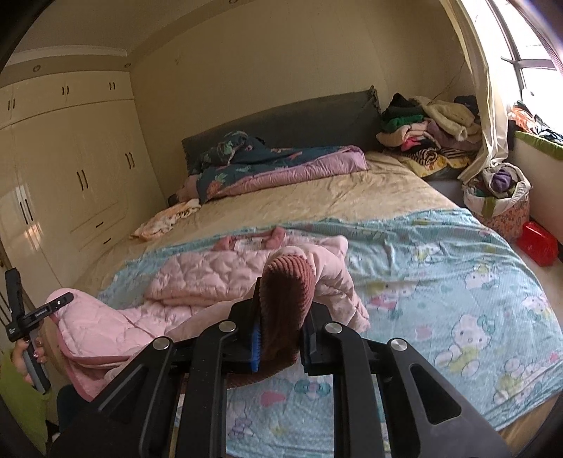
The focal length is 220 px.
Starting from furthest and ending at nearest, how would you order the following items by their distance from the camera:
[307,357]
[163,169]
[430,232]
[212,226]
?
[163,169]
[212,226]
[430,232]
[307,357]

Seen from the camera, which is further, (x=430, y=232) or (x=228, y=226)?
(x=228, y=226)

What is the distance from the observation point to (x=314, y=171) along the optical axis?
130.2cm

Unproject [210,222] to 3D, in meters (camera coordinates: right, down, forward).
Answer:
(-0.357, -0.044, 1.072)

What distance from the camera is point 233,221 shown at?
99.7 centimetres

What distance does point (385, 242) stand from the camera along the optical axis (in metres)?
0.519

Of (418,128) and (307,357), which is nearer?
(307,357)

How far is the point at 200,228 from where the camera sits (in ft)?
3.429

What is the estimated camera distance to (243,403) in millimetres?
240

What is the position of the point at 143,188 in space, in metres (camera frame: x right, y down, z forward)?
(-1.831, -0.574, 2.456)

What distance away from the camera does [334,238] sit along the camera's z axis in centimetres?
52.0

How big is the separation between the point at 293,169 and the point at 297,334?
4.430 feet

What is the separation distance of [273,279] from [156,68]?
3357 mm

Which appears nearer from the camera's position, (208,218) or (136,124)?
(208,218)

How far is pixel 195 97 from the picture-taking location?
2104mm

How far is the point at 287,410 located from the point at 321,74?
8.204 feet

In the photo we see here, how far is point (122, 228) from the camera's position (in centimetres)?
206.4

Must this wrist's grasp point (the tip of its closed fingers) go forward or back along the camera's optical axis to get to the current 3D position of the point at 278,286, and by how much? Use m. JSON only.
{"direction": "back", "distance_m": 0.051}

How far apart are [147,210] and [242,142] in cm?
180.0

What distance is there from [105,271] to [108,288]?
28.2cm

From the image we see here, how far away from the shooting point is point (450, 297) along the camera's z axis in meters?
0.293

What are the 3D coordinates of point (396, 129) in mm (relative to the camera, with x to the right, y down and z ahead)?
(918, -802, 1387)

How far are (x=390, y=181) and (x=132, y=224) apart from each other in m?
2.697

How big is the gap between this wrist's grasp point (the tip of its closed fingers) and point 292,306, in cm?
5.2

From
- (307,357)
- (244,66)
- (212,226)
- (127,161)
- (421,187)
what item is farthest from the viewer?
(127,161)

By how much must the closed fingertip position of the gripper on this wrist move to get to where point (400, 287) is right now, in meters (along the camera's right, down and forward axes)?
(0.236, 0.074, 0.239)

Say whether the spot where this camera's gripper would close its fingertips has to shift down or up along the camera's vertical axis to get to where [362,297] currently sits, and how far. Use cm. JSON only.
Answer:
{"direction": "down", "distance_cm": 9.3}
